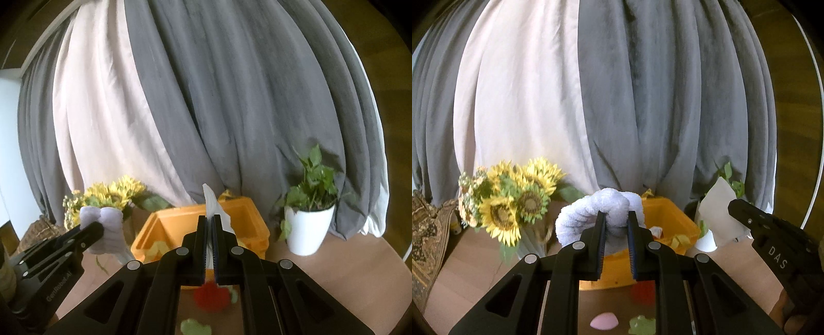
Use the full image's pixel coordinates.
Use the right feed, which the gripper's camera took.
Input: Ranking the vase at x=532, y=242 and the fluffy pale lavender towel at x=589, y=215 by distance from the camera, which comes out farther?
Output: the vase
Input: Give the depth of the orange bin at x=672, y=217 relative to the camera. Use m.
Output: 0.405 m
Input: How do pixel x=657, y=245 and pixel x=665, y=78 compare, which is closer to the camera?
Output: pixel x=657, y=245
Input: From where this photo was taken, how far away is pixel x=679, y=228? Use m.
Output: 0.368 m
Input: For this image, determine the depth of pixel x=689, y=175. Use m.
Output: 0.447 m
